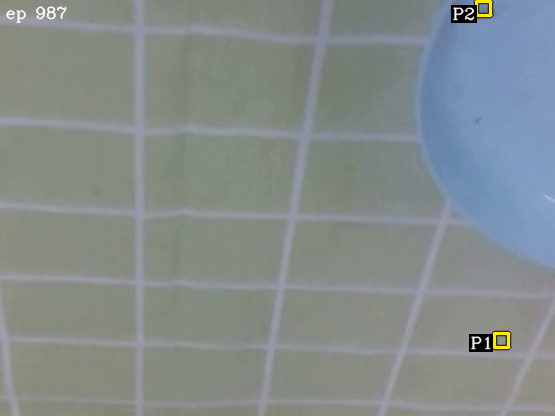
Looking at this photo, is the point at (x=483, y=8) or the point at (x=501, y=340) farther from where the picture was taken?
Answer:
The point at (x=501, y=340)
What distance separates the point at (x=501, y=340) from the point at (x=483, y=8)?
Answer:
About 0.176 meters
